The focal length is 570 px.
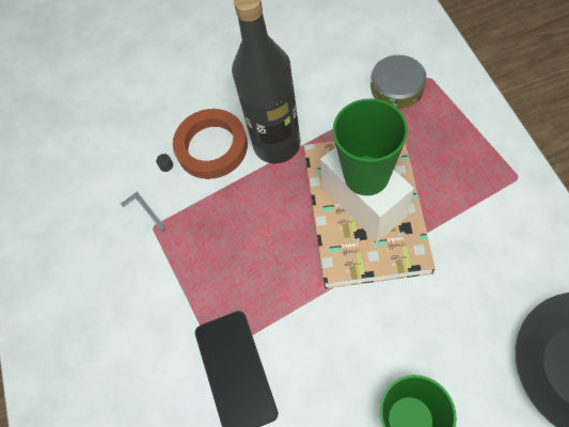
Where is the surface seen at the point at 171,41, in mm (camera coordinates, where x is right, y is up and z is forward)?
(-200, 305, 1001)

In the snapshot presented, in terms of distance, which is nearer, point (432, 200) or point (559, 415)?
point (559, 415)

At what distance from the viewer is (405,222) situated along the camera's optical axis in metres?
0.79

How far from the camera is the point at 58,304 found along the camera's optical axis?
32.22 inches

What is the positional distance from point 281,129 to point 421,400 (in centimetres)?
39.8

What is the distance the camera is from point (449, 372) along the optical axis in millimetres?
731

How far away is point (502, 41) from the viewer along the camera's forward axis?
2.09m

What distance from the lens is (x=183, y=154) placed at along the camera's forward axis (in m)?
0.87

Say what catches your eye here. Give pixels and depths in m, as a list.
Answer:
- cup (368,140): 0.706 m
- hex key (145,207): 0.860 m

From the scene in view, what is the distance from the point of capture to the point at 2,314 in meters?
0.82

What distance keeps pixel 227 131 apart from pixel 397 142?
338 mm

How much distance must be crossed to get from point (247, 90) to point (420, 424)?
463 mm

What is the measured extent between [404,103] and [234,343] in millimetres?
440

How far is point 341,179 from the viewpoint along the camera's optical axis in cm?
73.3

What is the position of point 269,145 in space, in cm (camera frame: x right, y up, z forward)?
(-2.2, 9.9, 82.9)

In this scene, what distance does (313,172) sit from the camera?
83.8 centimetres
